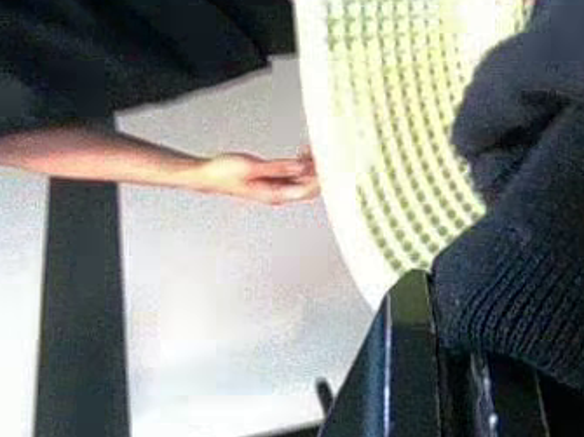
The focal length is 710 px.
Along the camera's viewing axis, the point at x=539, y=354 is 2.6 in out.
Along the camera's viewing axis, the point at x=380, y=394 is 2.7 in out.
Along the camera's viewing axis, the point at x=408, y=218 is 13.9 in out.
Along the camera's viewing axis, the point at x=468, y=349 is 2.7 in out.
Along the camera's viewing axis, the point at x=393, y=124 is 14.4 in out.
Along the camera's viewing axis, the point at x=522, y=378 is 2.6 in out.
